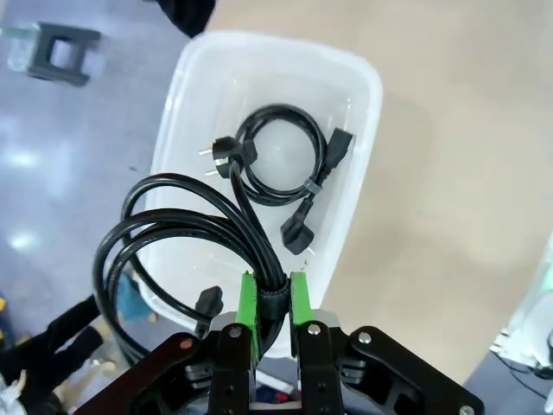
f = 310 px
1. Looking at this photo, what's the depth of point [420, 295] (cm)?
40.2 centimetres.
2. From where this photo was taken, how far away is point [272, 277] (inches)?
5.5 inches.
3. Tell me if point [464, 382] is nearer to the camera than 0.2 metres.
No.
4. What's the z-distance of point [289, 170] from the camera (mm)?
398 millimetres.
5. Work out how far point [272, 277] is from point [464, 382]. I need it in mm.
496 millimetres.
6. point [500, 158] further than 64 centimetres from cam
No.
